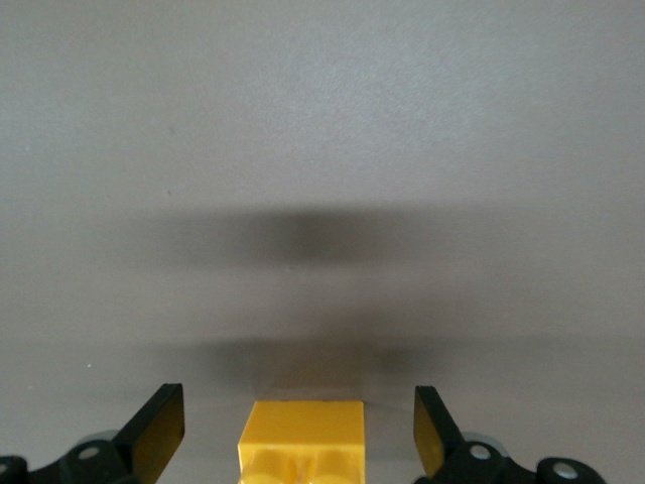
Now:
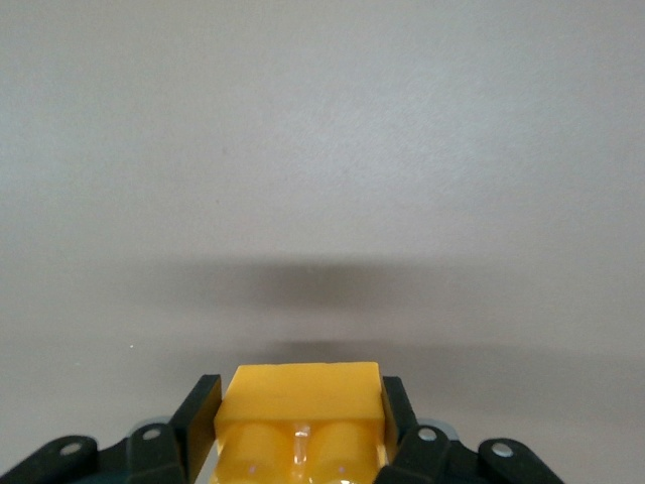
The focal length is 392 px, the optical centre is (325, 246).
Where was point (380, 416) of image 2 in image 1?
moved
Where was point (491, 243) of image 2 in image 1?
[507, 226]
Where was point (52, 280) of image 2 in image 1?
out of view
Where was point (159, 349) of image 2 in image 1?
[122, 366]
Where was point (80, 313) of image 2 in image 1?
[25, 330]
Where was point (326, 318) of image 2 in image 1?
[311, 323]
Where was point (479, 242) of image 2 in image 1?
[492, 225]
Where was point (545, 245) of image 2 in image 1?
[574, 225]
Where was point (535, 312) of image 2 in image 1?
[560, 304]
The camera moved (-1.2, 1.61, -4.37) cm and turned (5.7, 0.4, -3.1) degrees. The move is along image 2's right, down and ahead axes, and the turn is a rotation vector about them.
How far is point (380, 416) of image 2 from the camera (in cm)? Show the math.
Same point in image 1: it moved, so can't triangulate
Depth ≈ 13.5 cm
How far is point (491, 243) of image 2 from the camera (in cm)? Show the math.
Same point in image 1: (507, 226)
Lens distortion: small
Without the rotation = (507, 226) rotated by (-5.7, -0.4, 3.1) degrees = (504, 275)
Shift in y = 275 - 243 = 32 px
Pixels from centre = 275 - 246 = 29 px
Depth = (focal length · move down - pixels from centre · move ahead) / shift = (392 · 1.61 - 29 · (-4.37)) / 32 = (631.12 - (-126.73)) / 32 = 757.85 / 32 = 23.7 cm
